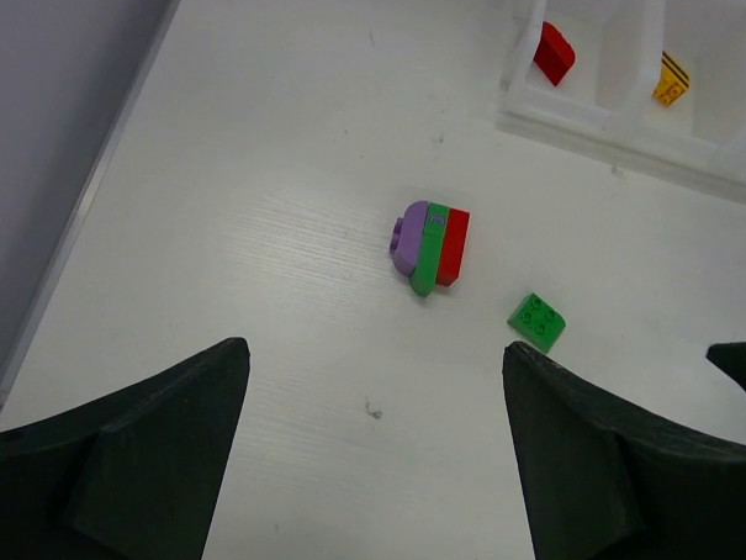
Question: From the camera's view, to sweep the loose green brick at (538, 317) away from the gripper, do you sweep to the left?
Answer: no

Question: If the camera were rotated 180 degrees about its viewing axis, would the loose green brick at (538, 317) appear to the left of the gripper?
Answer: yes

